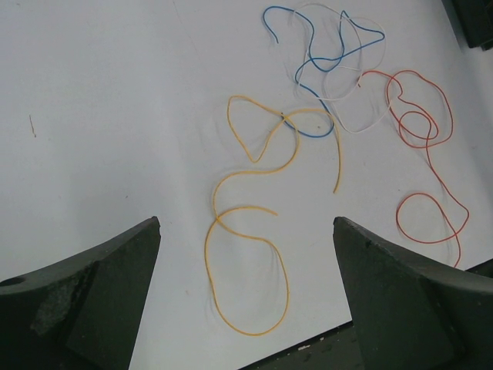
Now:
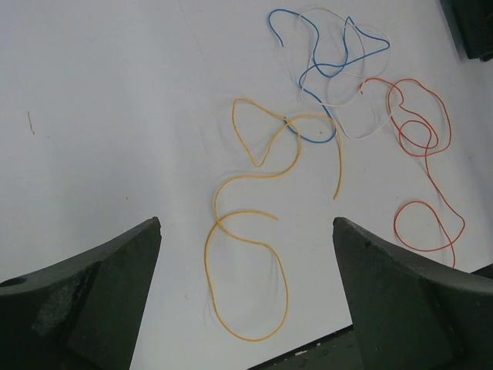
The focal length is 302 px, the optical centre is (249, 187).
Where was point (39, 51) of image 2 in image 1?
[39, 56]
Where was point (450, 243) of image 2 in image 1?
[454, 234]
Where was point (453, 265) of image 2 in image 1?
[458, 257]
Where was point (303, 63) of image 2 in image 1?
[299, 59]
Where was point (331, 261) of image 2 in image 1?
[332, 255]
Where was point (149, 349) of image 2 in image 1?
[151, 345]
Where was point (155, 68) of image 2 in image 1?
[152, 69]
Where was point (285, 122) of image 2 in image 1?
[282, 117]
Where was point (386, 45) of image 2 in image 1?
[381, 37]
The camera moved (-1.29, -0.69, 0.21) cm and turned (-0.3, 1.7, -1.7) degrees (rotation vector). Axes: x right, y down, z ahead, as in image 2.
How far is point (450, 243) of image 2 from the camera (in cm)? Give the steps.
In image 1: (454, 234)
Lens distortion: small
Corrected for the turn = (454, 234) rotated by (0.3, -1.7, 1.7) degrees = (440, 237)
Disparity in x = 440 - 450 = -10 px
Pixels from centre = 440 - 249 = 191 px
Depth = (focal length * move right - pixels from centre * move ahead) / disparity = (302 * (-1.29) - 191 * 0.21) / (-10) = (-389.58 - 40.11) / (-10) = -429.69 / (-10) = 43.0 cm
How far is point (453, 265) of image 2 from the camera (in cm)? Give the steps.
In image 1: (458, 257)
Lens distortion: small
Corrected for the turn = (458, 257) rotated by (0.3, -1.7, 1.7) degrees = (443, 260)
Disparity in x = 443 - 453 = -10 px
Pixels from centre = 443 - 249 = 194 px
Depth = (focal length * move right - pixels from centre * move ahead) / disparity = (302 * (-1.29) - 194 * 0.21) / (-10) = (-389.58 - 40.74) / (-10) = -430.32 / (-10) = 43.0 cm
